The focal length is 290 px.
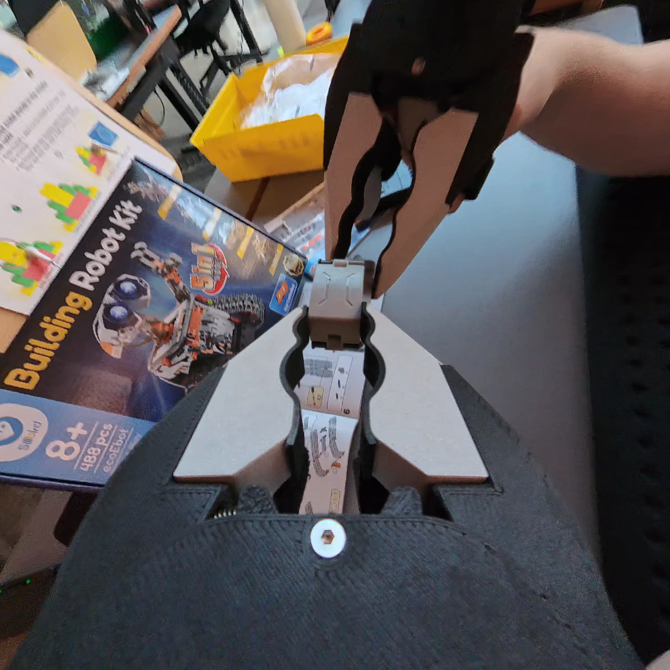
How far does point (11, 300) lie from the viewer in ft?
0.965

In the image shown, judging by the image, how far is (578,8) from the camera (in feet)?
1.744

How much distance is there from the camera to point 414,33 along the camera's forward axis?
138mm

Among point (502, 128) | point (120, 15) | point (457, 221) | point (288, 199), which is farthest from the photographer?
point (120, 15)

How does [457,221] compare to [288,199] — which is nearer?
[457,221]

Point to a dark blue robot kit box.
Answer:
(139, 299)

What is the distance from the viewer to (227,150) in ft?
1.814

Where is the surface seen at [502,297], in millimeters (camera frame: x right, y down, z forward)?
(192, -44, 333)

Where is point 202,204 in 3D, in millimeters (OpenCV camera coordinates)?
(-157, -156, 350)

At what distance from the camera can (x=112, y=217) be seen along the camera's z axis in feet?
0.970

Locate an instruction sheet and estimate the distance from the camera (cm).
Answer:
(328,393), 35.0 cm

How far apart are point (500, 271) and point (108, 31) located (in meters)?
2.612

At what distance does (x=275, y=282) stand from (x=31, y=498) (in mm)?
2033

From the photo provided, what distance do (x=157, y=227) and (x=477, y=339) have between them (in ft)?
1.214

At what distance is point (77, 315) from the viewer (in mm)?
269

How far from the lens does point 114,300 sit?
28.5cm

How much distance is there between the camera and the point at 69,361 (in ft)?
0.854

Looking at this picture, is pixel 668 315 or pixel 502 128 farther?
pixel 668 315

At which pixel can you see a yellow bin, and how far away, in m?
(260, 140), 0.512 m

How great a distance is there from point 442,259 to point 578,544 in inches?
14.51
